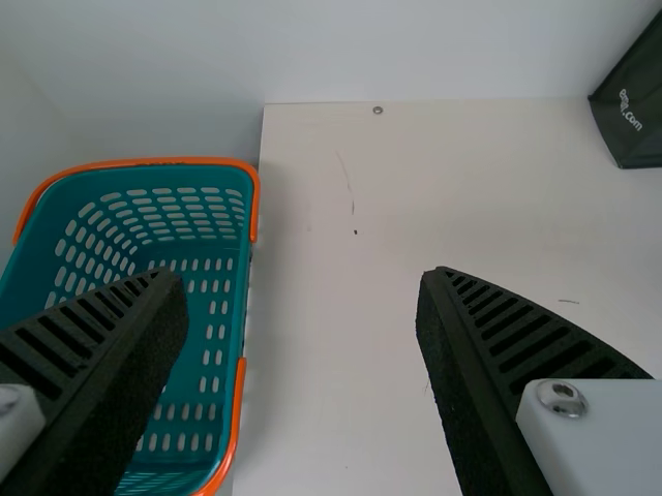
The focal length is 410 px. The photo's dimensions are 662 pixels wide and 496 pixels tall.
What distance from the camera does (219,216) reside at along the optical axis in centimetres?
55.0

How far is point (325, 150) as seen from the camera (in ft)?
1.793

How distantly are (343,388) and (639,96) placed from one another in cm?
49.5

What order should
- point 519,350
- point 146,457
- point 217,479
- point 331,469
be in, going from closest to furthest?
point 519,350
point 217,479
point 331,469
point 146,457

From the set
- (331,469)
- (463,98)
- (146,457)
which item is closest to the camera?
(331,469)

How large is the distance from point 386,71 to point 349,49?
62mm

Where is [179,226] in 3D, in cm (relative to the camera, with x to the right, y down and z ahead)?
(-21.4, -2.1, 56.8)

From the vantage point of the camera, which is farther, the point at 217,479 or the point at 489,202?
the point at 489,202

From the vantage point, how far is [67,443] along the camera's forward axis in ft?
0.208

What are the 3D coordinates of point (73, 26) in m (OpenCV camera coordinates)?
(-0.303, -0.254, 0.470)

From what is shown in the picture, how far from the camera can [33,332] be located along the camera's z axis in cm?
8.2

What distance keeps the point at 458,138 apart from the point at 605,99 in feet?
0.686

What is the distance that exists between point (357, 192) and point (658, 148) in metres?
0.373

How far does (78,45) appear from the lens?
0.490 metres

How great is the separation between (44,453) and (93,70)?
0.591 metres

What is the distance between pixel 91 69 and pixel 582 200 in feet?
2.146

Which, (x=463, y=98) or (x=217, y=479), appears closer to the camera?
(x=217, y=479)

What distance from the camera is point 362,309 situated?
0.449m

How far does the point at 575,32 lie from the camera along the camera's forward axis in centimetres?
49.7

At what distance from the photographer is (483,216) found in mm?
498

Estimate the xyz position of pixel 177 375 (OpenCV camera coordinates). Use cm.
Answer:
(-20.1, 17.5, 52.3)

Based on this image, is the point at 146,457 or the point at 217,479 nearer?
the point at 217,479

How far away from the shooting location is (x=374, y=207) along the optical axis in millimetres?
506
